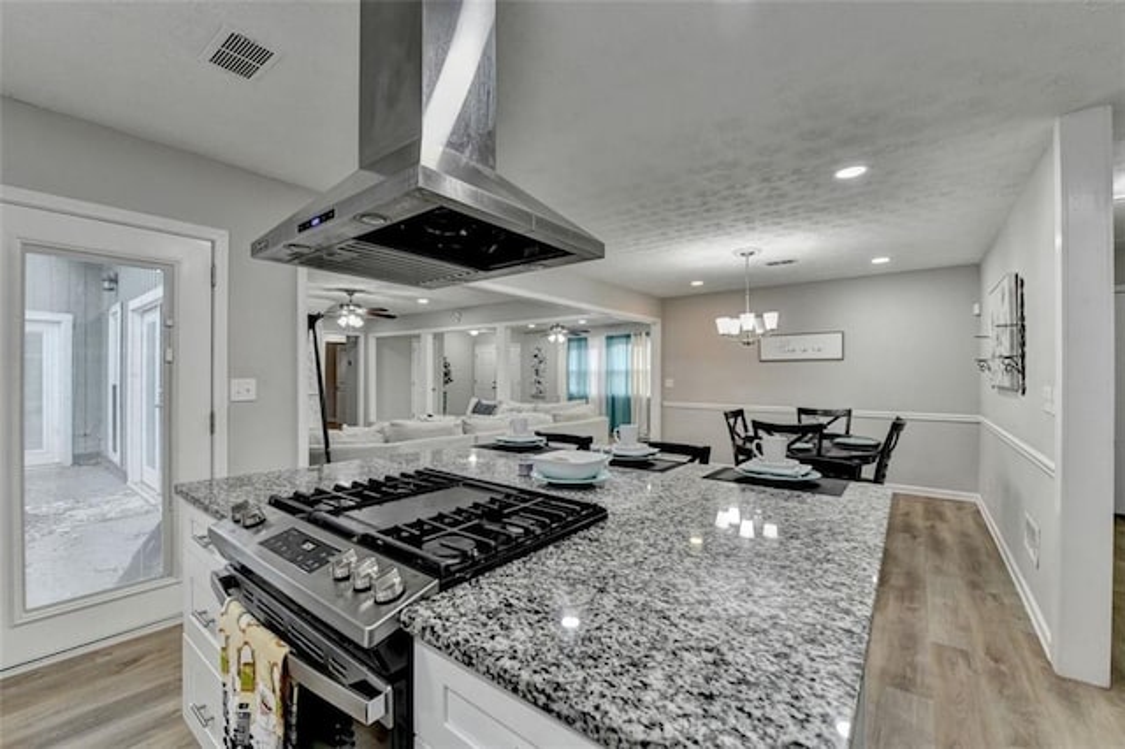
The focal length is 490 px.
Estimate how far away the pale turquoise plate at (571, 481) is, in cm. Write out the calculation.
Endpoints: (531, 478), (606, 479)
Real size ≈ 25.0 cm
Size in the image = √((606 - 531)² + (479 - 478)²) = 75 px
Distance = focal length × real size / size in the image = 490 × 25.0 / 75 = 163.3 cm
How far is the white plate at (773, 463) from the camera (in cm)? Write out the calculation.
Endpoints: (741, 463), (800, 465)
Real size ≈ 20.5 cm
Size in the image = √((800 - 741)² + (465 - 463)²) = 59 px
Distance = focal length × real size / size in the image = 490 × 20.5 / 59 = 170.3 cm
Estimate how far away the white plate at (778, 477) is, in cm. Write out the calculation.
Endpoints: (739, 475), (821, 476)
Real size ≈ 28.1 cm
Size in the image = √((821 - 739)² + (476 - 475)²) = 82 px
Distance = focal length × real size / size in the image = 490 × 28.1 / 82 = 167.9 cm
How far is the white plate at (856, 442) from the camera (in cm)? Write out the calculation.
Endpoints: (832, 441), (880, 441)
Real size ≈ 37.8 cm
Size in the image = 880 - 832 = 48 px
Distance = focal length × real size / size in the image = 490 × 37.8 / 48 = 385.9 cm
